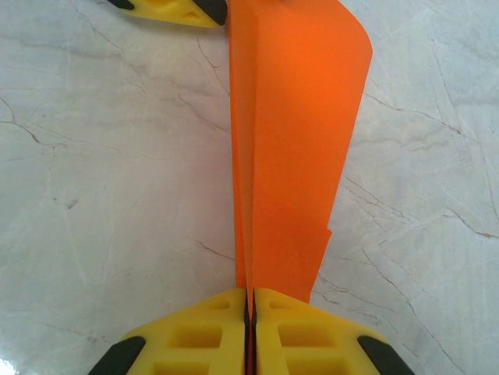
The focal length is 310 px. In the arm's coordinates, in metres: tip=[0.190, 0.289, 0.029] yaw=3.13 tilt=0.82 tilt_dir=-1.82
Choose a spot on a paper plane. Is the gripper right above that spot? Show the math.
Paper plane: at (292, 141)
Going straight down, the gripper lands at: (237, 302)
Gap right in the image: about 0.024 m
Gap up in the image: about 0.066 m
Image right, in the arm's axes = (cos(yaw), sin(yaw)) = (cos(3.13), sin(3.13)) = (-1.000, 0.012)
Image up, in the arm's axes = (-sin(yaw), cos(yaw)) = (-0.012, -1.000)
Move = gap right * image right + gap up * image up = 0.024 * (-1.000, 0.012) + 0.066 * (-0.012, -1.000) = (-0.025, -0.066) m
Target = tip + move = (0.190, 0.289) + (-0.025, -0.066) = (0.165, 0.223) m
Length of the move = sqrt((-0.025)^2 + (-0.066)^2) = 0.071 m
Lined up (within 0.02 m)? 0.071 >= 0.02, so no
